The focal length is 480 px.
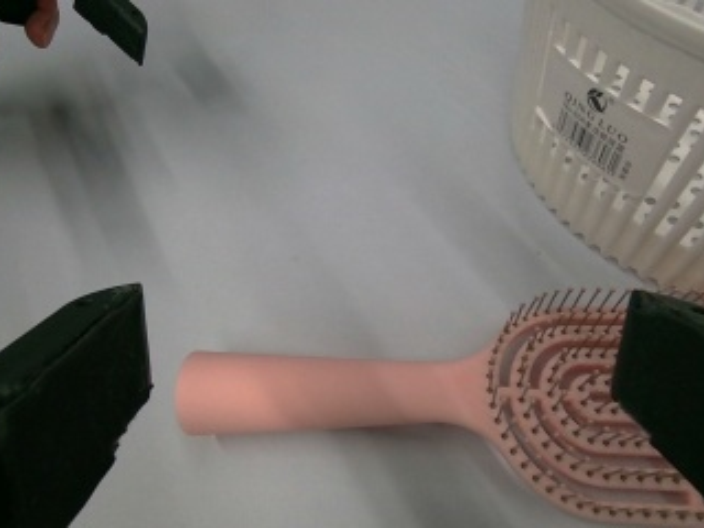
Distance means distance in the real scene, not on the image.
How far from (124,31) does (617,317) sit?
24.5 centimetres

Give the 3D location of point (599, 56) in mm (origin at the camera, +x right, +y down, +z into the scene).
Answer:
(72, -61, 143)

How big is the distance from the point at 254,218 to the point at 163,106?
4.52 inches

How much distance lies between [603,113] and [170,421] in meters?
0.19

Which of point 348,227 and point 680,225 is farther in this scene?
point 348,227

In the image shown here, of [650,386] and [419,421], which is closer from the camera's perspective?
[650,386]

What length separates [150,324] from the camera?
21.3cm

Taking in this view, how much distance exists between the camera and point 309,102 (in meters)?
0.27

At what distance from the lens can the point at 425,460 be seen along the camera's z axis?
6.66 inches

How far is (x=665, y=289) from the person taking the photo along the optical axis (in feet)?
0.61

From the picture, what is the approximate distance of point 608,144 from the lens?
15.4 cm

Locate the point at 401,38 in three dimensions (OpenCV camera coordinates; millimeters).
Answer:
(29, -135, 287)

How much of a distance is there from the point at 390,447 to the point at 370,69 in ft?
0.68

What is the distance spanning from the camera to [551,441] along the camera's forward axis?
15.6 centimetres

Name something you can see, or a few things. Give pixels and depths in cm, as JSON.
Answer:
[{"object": "brush", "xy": [394, 390], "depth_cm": 15.9}, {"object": "basket", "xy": [678, 141], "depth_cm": 13.4}]

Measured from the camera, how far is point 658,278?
0.18 meters

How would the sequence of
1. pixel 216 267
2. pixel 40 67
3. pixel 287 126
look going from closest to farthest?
pixel 216 267 < pixel 287 126 < pixel 40 67

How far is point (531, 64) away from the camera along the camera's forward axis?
0.588 feet
